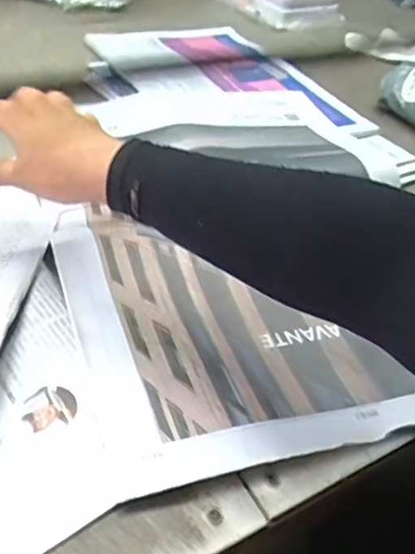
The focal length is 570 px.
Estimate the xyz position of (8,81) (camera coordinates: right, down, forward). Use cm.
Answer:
(-27.5, -27.0, 77.1)

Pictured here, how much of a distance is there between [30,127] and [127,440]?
0.229m

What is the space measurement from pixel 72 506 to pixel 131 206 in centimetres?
19.5

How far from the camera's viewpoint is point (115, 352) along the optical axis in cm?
42.5

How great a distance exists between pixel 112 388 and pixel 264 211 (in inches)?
6.44

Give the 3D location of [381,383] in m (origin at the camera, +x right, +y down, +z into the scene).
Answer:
(0.136, 0.084, 0.456)

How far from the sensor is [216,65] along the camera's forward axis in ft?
2.826

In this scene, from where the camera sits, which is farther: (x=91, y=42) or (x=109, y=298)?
(x=91, y=42)

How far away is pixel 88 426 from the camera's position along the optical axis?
382 millimetres

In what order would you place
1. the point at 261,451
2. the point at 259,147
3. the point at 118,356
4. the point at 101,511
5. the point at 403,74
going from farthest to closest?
the point at 403,74 > the point at 259,147 > the point at 118,356 > the point at 261,451 > the point at 101,511

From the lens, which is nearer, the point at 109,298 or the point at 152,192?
the point at 152,192

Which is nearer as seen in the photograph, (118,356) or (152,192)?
(152,192)

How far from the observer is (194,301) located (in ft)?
1.593

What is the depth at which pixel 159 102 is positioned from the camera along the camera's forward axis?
760 mm

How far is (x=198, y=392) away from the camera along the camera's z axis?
0.411 metres

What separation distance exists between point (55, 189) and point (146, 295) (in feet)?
0.421

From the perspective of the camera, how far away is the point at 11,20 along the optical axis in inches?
36.90

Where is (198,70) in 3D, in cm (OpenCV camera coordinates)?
(-1.3, -30.3, 83.7)

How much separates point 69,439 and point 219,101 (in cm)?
55.6

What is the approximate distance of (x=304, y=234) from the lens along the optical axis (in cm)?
37.3

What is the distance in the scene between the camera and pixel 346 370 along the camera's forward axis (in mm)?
467

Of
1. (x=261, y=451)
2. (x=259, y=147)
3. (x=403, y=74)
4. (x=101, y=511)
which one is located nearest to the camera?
(x=101, y=511)

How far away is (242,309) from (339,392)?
10.6 cm
